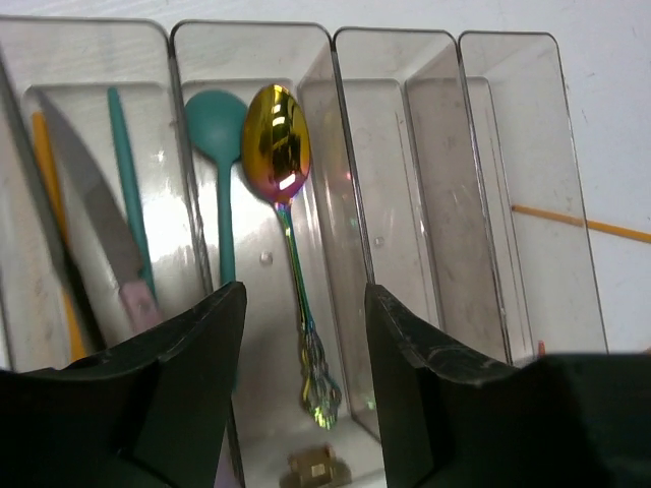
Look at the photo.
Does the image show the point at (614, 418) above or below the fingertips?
below
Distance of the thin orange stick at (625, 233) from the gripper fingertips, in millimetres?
337
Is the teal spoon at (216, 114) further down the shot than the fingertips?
no
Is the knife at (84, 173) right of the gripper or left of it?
left
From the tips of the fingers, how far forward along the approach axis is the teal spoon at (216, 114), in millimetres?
118
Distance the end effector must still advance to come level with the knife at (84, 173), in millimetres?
77
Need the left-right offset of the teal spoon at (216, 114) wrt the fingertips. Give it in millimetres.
left 53
